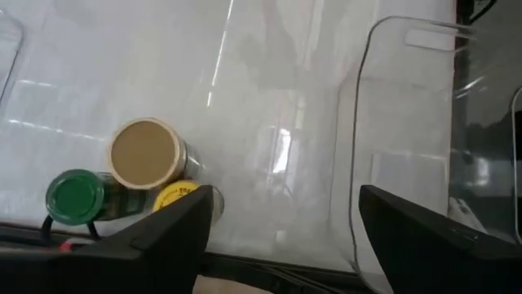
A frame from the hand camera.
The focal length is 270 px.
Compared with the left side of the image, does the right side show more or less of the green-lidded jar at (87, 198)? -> less
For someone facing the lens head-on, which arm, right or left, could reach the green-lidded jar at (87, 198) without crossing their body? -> right
